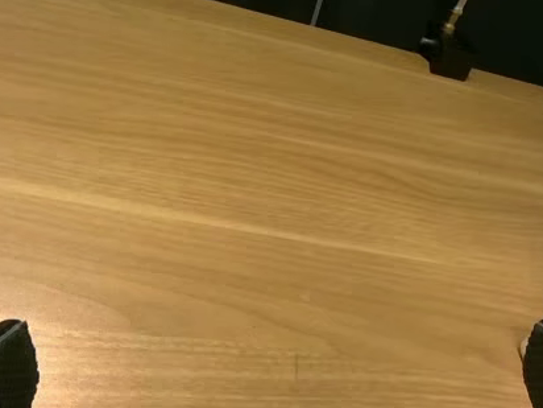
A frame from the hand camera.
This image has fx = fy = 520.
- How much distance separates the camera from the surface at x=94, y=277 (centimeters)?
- ~26.3 cm
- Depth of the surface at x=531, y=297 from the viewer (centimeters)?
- ~34.3 cm
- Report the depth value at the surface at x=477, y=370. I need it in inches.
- ~11.2 in
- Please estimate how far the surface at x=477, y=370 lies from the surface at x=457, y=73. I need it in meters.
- ~0.397 m
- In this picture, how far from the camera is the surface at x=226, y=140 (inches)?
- ~14.9 in
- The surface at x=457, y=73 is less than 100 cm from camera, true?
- yes
